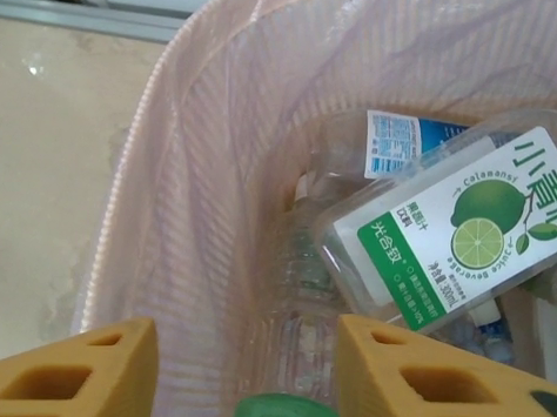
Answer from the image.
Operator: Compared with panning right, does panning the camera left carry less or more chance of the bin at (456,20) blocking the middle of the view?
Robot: less
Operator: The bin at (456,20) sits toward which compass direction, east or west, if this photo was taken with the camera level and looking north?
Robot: east
